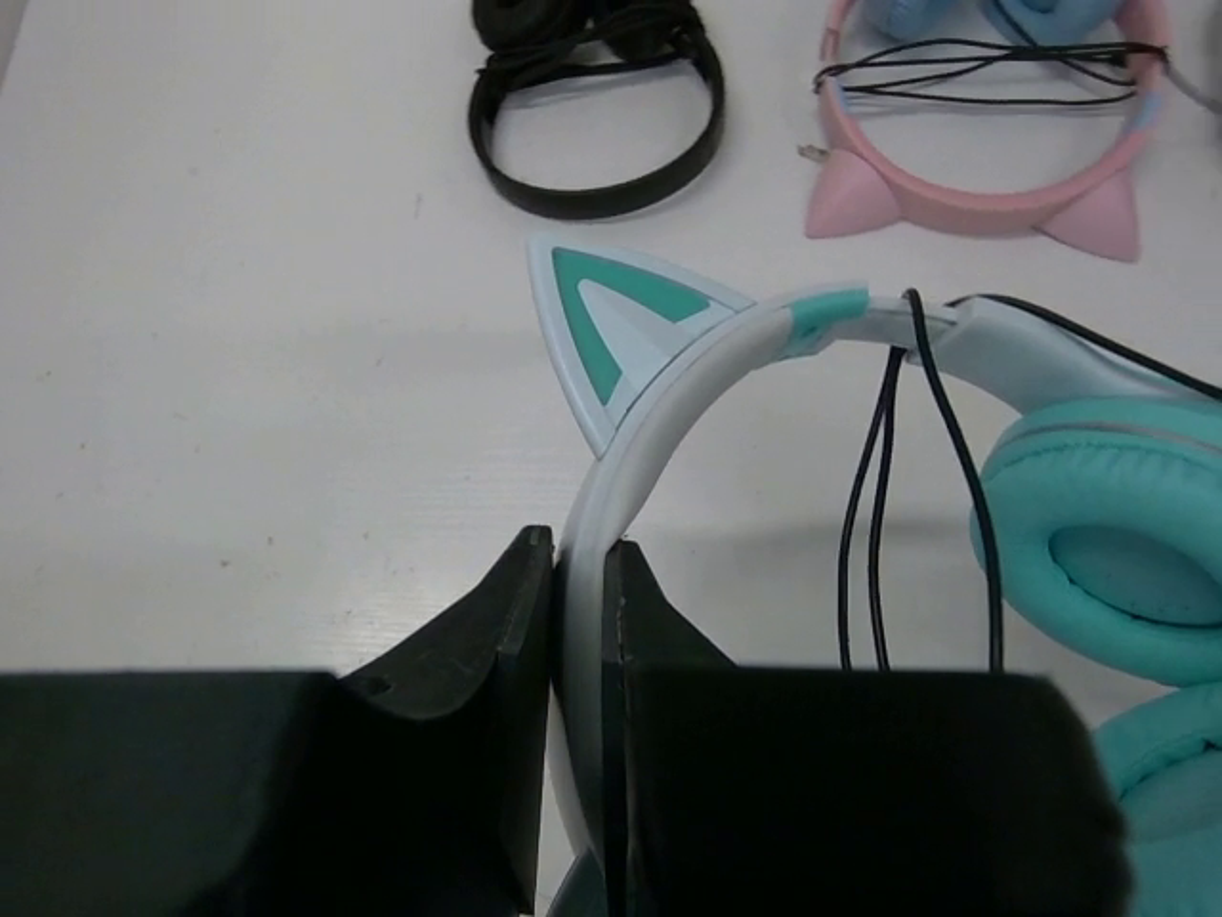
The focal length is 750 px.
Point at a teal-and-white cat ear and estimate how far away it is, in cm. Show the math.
Location: (621, 314)
Edge pixels: (534, 238), (664, 368)
Size in the image = sqrt((664 - 534)**2 + (368 - 238)**2) = 184 px
True size ~ 4.0 cm
Distance = focal length * true size / size in the image = 750 * 4.0 / 184 = 16.3 cm
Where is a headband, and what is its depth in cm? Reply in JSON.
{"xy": [863, 191], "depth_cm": 39.6}
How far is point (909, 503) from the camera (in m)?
0.361
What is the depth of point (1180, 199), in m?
0.398
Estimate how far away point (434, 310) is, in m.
0.419
